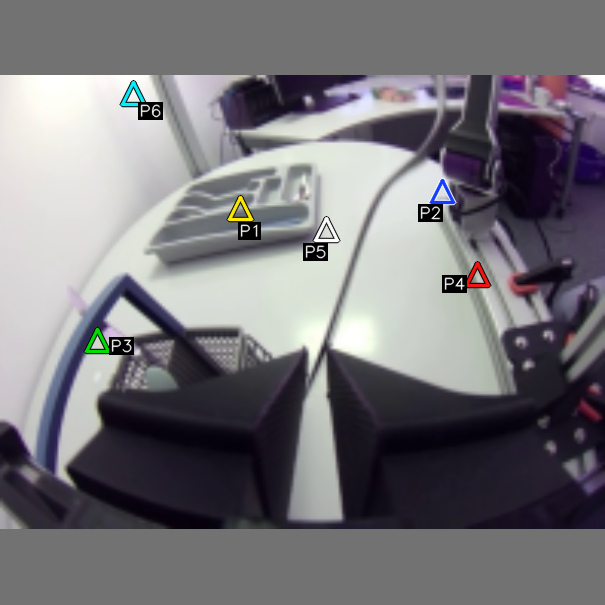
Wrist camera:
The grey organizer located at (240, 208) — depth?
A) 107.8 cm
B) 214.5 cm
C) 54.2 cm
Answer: C)
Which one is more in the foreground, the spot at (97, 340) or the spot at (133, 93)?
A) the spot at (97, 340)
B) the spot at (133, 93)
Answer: A)
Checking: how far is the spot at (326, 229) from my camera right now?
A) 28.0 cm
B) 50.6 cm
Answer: B)
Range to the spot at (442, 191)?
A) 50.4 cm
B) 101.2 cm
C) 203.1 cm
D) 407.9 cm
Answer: A)
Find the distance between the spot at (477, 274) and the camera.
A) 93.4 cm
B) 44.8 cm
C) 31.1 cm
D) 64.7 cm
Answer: C)
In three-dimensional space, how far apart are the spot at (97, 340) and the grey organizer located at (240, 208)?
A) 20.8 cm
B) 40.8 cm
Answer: B)
